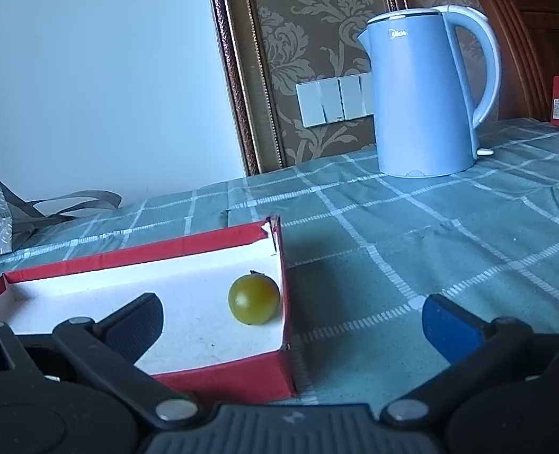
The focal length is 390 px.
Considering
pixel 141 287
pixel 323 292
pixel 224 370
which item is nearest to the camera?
pixel 224 370

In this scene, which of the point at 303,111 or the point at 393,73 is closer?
the point at 393,73

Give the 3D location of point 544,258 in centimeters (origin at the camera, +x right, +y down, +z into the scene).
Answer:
(20.8, 2.8, 26.1)

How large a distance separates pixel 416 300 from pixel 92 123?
2.420 feet

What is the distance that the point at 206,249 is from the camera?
1.204 feet

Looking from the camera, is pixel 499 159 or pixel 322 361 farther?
pixel 499 159

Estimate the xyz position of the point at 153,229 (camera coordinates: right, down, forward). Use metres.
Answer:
(-0.173, 0.005, 0.525)

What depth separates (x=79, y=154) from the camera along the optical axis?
76.2 centimetres

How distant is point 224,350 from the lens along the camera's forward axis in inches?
9.92

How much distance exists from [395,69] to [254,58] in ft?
1.056

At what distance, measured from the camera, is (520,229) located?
313 millimetres

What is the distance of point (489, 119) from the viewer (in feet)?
2.717

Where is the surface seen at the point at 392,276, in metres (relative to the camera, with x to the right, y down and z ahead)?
(0.088, 0.039, 0.299)

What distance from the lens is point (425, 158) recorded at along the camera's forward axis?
1.652 ft

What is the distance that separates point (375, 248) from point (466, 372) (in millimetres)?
288

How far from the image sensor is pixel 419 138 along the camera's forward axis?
19.66 inches

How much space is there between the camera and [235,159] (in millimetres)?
804

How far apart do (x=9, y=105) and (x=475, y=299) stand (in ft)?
3.028

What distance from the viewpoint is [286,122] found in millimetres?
766

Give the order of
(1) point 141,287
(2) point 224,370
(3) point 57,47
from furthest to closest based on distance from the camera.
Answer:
(3) point 57,47 > (1) point 141,287 > (2) point 224,370

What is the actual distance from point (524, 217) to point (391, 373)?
0.233 m

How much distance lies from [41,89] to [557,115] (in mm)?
1045

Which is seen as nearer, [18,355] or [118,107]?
[18,355]
